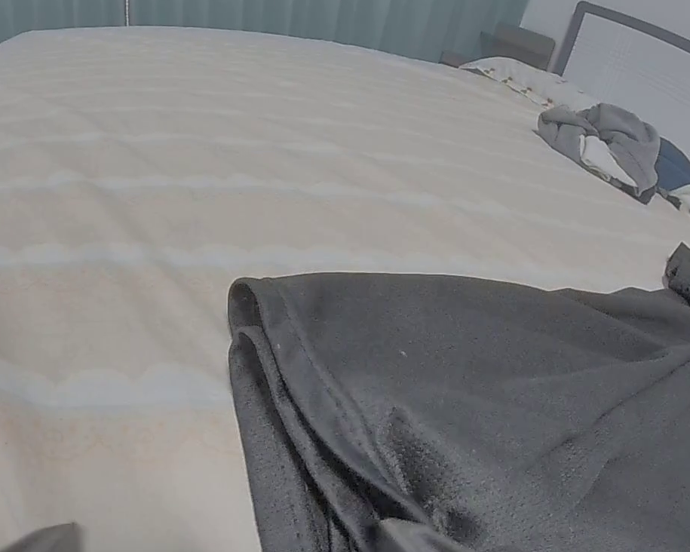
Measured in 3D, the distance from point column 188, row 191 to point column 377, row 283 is thirteen centimetres.
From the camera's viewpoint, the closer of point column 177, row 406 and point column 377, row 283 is point column 177, row 406.
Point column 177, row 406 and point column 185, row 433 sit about one centimetre from each other.
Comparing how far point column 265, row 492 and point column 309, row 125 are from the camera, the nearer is point column 265, row 492.
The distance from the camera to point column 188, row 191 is twenty-two centimetres.
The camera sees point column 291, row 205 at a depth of twenty-four centimetres.
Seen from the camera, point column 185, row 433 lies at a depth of eleven centimetres.
